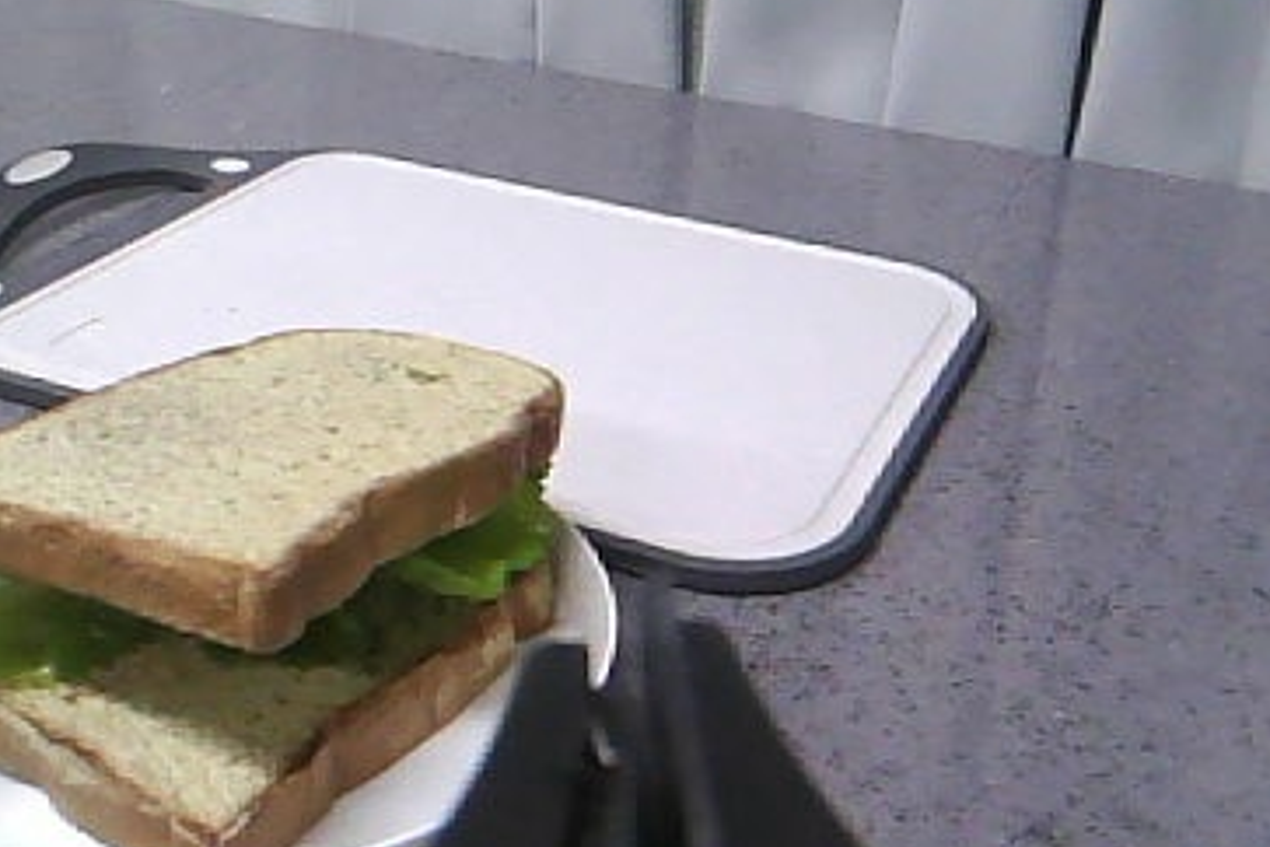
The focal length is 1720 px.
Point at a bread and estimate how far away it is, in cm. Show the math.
Position in the image: (215, 495)
Edge pixels: (13, 576), (561, 394)
Size in the image = √((561 − 13)² + (576 − 394)²) = 577 px
True size ≈ 13.7 cm
Distance = focal length × true size / size in the image = 1720 × 13.7 / 577 = 40.8 cm
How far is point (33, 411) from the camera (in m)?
0.546
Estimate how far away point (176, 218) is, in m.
0.681
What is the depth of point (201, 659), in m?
0.394
